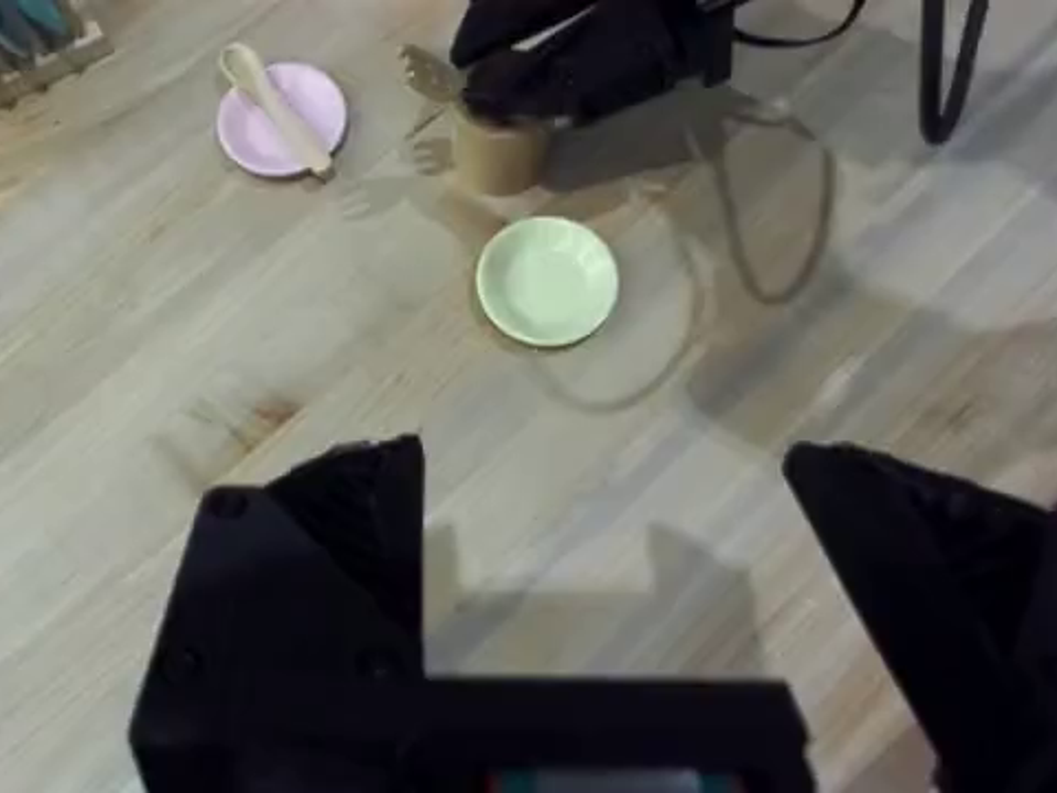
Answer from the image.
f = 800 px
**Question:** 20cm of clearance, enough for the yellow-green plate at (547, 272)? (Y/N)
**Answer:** Y

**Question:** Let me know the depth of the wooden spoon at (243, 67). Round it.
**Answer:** Close to 50cm.

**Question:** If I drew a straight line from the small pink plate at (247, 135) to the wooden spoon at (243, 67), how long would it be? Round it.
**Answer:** The distance is about 5cm.

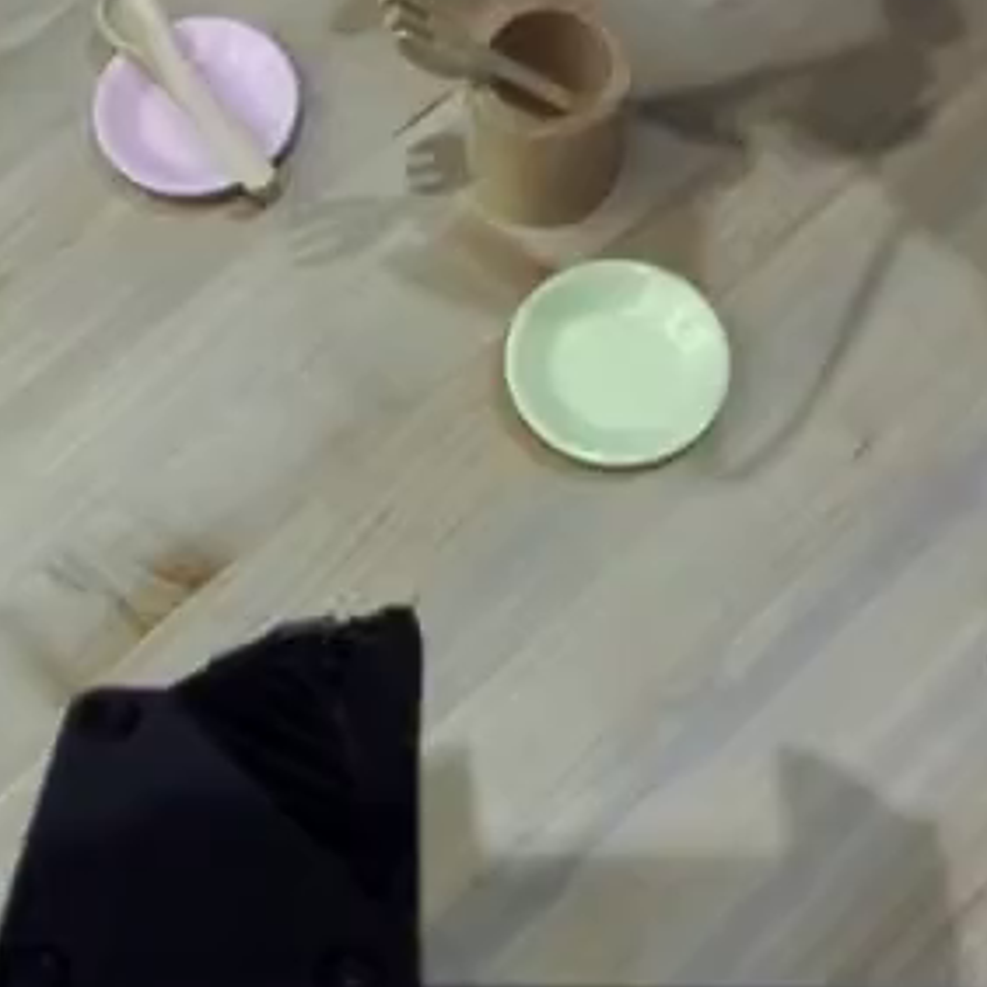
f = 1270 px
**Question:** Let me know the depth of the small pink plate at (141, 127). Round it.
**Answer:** Close to 50cm.

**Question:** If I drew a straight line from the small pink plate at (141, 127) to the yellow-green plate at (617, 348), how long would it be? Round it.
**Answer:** The distance is about 20cm.

